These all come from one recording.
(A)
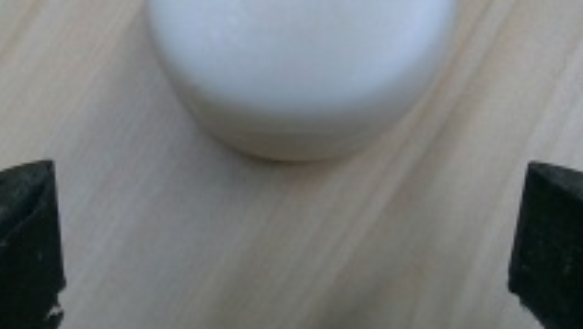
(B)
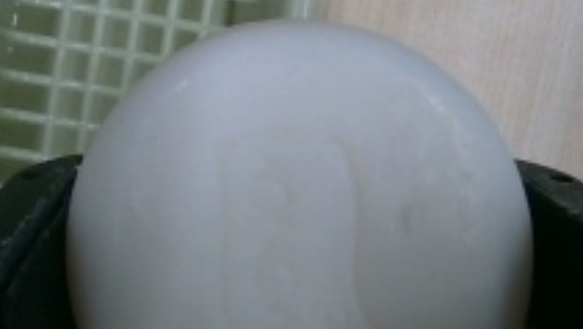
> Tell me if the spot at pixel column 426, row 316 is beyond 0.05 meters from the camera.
Yes
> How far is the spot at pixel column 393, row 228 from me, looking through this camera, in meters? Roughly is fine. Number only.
0.07
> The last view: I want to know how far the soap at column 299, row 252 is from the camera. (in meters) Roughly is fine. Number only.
0.07
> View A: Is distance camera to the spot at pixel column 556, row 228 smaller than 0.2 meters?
Yes
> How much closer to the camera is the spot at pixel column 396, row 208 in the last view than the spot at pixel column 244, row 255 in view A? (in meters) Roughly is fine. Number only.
0.07
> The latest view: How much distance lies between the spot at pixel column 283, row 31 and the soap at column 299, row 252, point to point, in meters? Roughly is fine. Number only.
0.03
